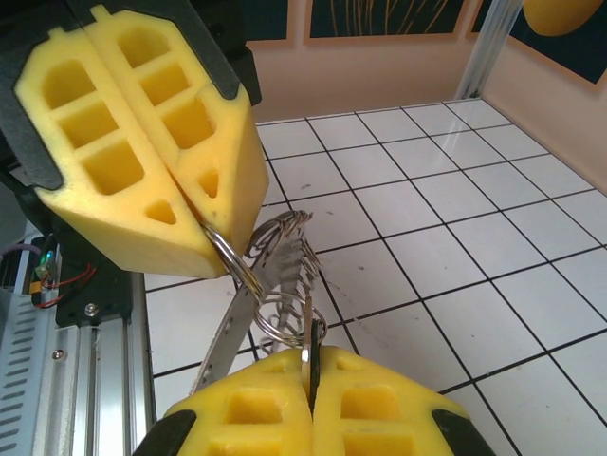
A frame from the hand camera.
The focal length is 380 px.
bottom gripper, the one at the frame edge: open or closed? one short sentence It's closed on a thin flat piece.
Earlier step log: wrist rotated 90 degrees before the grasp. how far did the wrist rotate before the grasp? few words 90 degrees
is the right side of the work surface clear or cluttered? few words clear, nothing on it
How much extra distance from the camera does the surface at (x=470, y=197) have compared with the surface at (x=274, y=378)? 49.5 cm
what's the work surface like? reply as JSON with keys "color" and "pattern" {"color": "white", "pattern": "square grid with dark lines"}
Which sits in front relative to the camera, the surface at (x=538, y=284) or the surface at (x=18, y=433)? The surface at (x=18, y=433)
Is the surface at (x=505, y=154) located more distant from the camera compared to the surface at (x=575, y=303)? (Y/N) Y
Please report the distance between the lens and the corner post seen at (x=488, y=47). 77.8 cm
